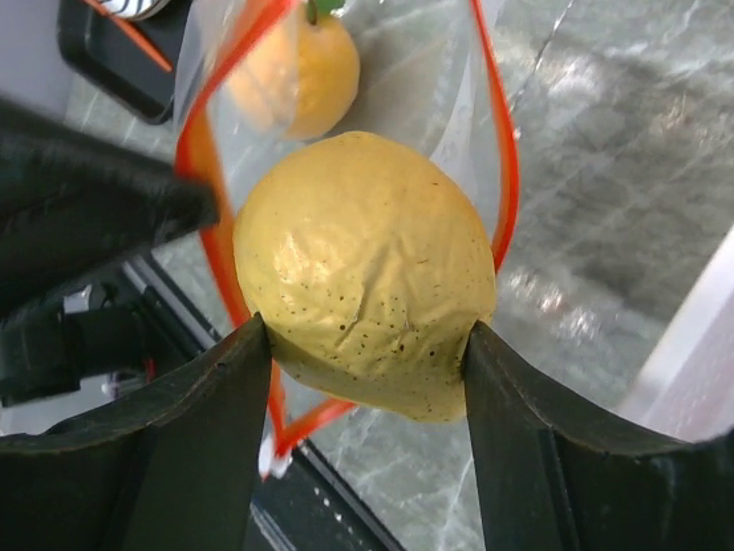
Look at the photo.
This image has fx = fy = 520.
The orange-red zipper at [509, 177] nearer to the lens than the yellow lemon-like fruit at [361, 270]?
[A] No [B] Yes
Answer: [A] No
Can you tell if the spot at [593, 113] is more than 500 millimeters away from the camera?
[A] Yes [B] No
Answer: [B] No
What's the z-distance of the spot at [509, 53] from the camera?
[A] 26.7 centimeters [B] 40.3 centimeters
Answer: [A] 26.7 centimeters
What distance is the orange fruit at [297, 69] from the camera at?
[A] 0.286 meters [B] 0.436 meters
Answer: [A] 0.286 meters
